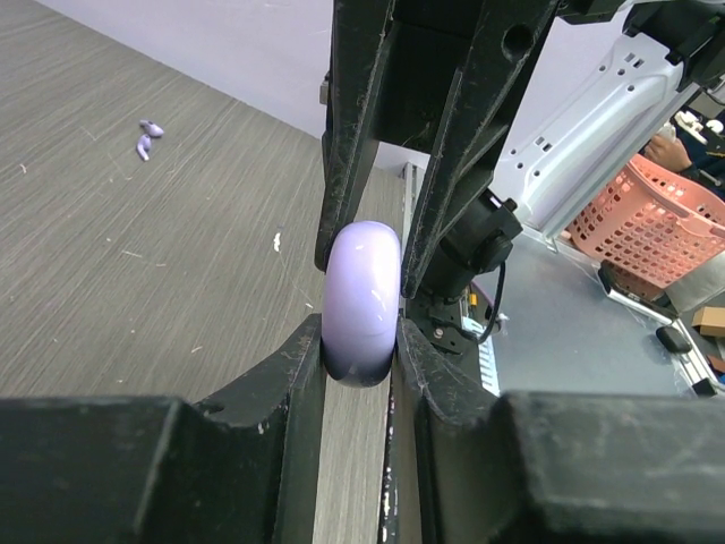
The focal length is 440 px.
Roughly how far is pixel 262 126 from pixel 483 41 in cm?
58.4

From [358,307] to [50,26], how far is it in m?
0.73

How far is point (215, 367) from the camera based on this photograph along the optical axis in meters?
0.36

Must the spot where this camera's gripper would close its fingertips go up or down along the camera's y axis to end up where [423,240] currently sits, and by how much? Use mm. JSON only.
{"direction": "up", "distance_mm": 27}

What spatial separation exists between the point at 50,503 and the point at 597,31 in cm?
76.6

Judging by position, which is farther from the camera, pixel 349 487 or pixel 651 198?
pixel 651 198

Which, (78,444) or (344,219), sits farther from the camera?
(344,219)

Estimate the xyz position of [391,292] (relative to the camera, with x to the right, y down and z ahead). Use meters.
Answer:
(0.008, 0.005, 0.117)

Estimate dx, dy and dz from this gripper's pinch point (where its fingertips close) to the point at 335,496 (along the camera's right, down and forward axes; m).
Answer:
(-0.018, 0.149, 0.179)

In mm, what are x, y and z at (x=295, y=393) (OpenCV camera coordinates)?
(-13, 22, 83)

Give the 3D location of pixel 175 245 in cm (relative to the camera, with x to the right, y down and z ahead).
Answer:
(-18.2, -2.7, 42.8)

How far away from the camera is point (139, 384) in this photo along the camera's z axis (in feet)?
1.06

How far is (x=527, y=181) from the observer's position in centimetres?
43.7

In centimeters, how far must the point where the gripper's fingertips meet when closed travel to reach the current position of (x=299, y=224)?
40.0

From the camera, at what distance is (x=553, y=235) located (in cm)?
81.9

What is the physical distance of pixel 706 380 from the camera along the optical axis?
2.222 feet

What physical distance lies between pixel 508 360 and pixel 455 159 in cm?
44.4

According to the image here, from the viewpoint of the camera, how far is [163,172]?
49.3 cm

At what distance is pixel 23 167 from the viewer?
0.41 m

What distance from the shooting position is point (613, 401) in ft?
0.11

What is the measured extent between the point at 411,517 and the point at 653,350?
0.77 m

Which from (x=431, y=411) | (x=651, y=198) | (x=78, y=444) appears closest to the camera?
(x=78, y=444)

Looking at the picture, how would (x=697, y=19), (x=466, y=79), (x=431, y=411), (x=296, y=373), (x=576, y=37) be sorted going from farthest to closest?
1. (x=576, y=37)
2. (x=697, y=19)
3. (x=466, y=79)
4. (x=296, y=373)
5. (x=431, y=411)

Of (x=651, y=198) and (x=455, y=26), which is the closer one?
(x=455, y=26)

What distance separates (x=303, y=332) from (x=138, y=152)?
1.523 ft

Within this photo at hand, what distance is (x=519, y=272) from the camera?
26.97 inches

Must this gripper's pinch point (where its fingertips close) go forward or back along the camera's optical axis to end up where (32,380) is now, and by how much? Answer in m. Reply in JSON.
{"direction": "forward", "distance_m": 0.144}
